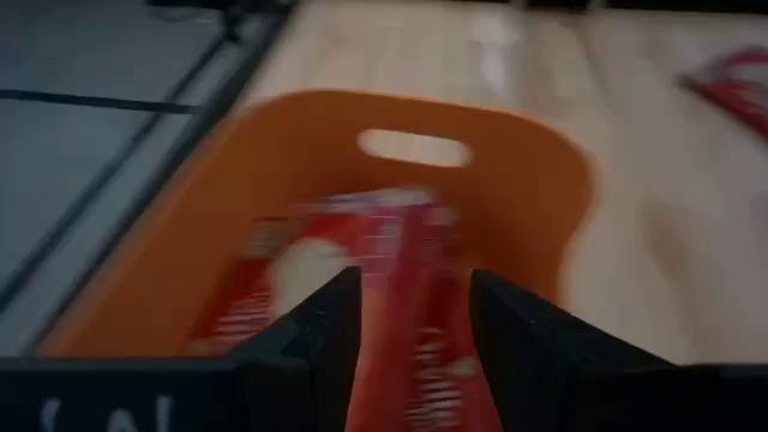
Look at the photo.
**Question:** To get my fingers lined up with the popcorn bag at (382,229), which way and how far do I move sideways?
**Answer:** 0.5 inches left.

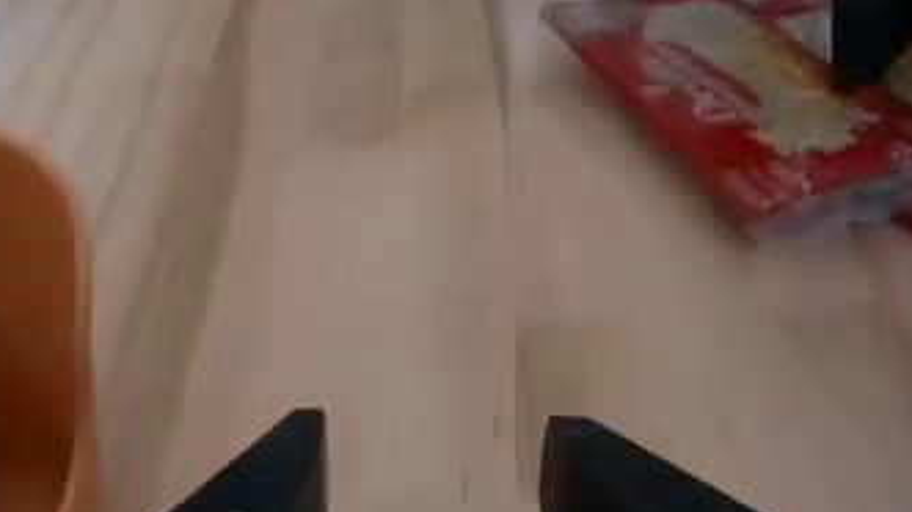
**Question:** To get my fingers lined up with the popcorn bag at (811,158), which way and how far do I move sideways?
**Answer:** 6.5 inches right.

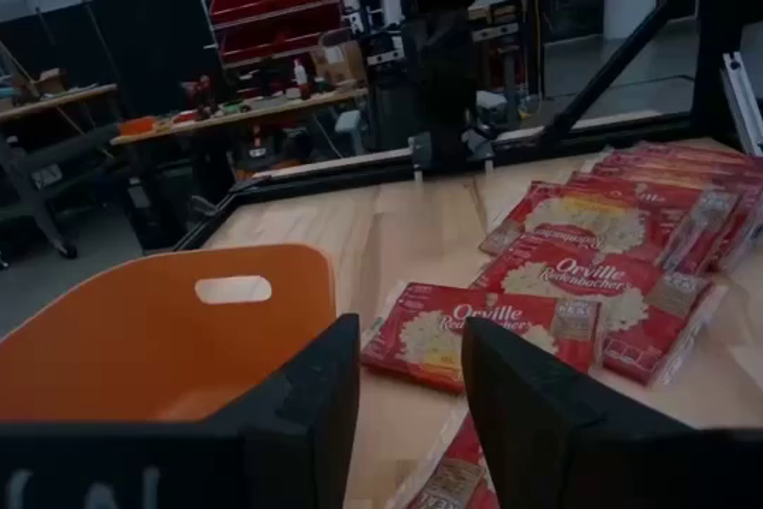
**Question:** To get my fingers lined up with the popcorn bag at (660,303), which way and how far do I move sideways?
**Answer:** 7.8 inches right.

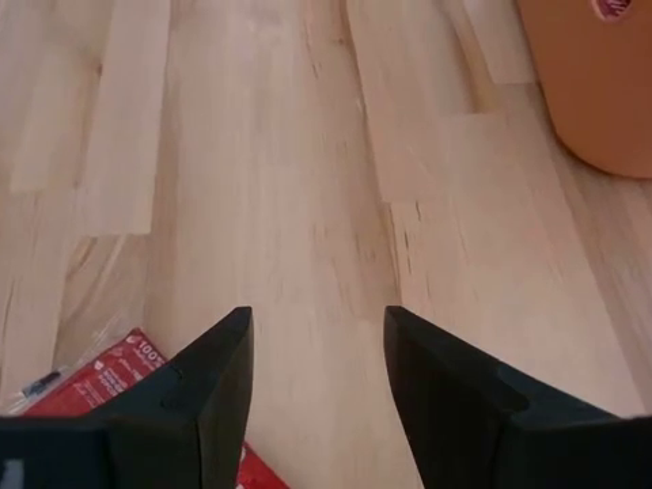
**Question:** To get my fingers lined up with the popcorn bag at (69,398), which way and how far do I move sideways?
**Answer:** 4.2 inches left.

